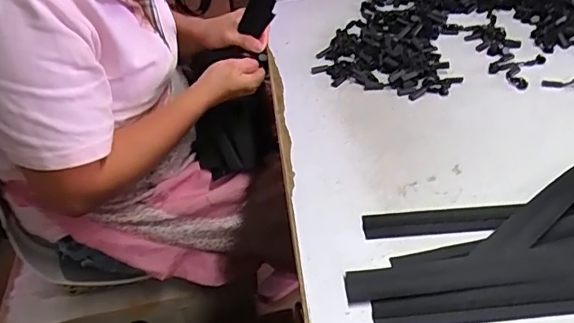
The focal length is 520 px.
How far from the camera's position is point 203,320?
2.701 ft

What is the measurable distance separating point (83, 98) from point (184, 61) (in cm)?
27.3

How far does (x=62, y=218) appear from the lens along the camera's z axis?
2.227 feet

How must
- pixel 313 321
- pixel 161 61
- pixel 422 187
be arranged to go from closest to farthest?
pixel 313 321 → pixel 422 187 → pixel 161 61

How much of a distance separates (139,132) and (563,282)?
492mm

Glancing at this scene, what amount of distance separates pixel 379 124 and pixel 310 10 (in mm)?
331

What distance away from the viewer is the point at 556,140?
52.0 cm

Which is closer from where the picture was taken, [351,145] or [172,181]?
[351,145]

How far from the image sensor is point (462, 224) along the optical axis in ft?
1.47

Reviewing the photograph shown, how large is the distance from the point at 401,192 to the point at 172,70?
1.284 feet

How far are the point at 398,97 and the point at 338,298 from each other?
30.9 centimetres

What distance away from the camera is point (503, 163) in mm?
503

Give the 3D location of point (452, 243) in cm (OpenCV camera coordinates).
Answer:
(14.3, 7.1, 43.6)

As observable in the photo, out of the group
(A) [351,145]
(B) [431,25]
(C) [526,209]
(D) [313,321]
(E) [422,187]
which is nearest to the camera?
(D) [313,321]

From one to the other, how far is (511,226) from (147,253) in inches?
19.18

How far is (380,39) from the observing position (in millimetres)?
728

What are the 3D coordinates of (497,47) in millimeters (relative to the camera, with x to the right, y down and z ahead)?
(288, -156, 692)

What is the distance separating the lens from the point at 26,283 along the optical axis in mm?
833

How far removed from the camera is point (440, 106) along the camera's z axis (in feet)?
1.96

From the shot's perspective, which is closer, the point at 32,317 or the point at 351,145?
the point at 351,145

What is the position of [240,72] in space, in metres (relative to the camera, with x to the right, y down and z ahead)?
(-0.062, -0.120, 0.704)

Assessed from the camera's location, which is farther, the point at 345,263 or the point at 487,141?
the point at 487,141

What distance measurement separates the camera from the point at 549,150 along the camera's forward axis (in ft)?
1.67
